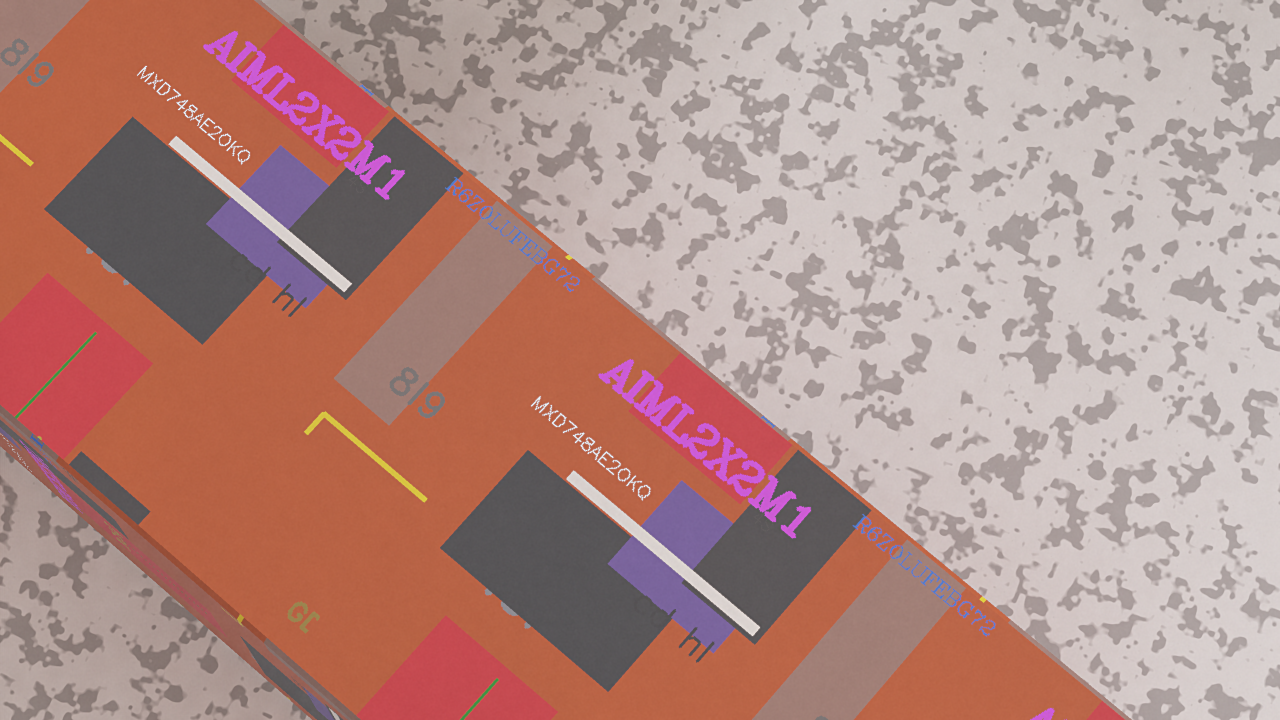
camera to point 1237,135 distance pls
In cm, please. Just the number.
56.1
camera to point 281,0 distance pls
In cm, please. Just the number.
57.0
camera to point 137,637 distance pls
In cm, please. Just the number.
54.0
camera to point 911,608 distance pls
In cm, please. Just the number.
47.4
